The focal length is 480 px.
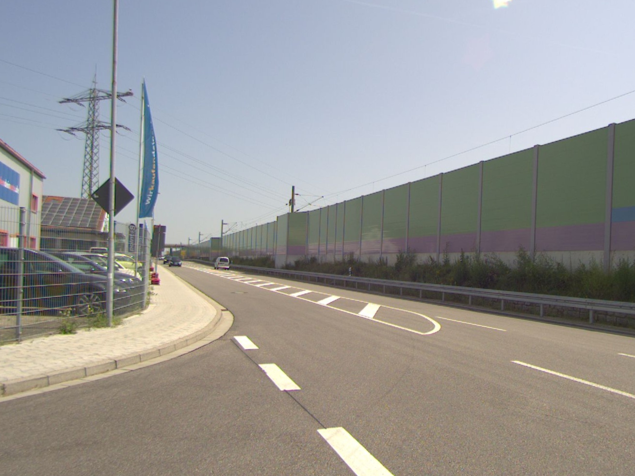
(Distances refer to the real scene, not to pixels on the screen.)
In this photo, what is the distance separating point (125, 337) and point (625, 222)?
54.9 feet

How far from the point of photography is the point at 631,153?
16.6m

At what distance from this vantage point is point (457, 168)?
26.4 meters

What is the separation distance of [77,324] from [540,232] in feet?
59.7

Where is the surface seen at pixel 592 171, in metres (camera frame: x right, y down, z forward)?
(10.62, -2.46, 18.03)

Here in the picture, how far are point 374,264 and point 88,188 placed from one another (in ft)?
85.9

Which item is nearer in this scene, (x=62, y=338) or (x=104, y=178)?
(x=62, y=338)

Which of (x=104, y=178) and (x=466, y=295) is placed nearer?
(x=104, y=178)

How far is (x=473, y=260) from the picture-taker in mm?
22439

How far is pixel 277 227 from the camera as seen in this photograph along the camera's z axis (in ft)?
188

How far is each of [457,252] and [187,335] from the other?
64.0ft

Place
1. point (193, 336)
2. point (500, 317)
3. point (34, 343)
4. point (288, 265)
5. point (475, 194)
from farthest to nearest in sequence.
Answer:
1. point (288, 265)
2. point (475, 194)
3. point (500, 317)
4. point (193, 336)
5. point (34, 343)

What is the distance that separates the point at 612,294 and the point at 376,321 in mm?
9211

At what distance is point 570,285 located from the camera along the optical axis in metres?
17.2

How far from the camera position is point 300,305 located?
15900 mm

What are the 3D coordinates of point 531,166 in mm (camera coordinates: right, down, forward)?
(9605, -3087, 21068)

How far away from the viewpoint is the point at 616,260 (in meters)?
16.8

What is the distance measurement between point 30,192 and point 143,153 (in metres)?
24.7

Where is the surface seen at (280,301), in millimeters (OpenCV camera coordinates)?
(-1289, 2139, 16619)

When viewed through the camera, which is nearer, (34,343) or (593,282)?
(34,343)

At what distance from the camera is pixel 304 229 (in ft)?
170

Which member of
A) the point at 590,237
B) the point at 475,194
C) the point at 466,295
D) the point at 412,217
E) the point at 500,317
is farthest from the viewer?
the point at 412,217

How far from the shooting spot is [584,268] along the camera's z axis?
58.9 ft
